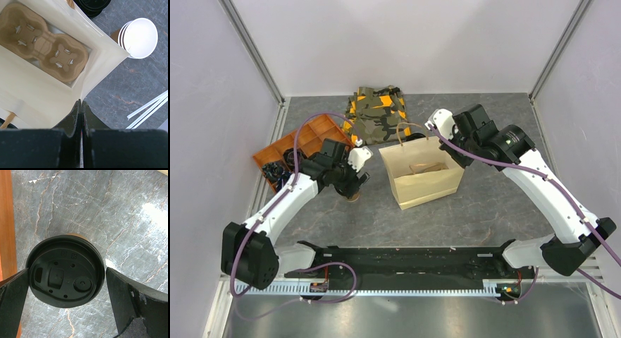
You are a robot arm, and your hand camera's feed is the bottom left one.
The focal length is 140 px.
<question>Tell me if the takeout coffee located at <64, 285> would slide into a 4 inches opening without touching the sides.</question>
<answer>yes</answer>
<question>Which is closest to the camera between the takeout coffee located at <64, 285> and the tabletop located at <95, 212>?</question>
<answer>the takeout coffee</answer>
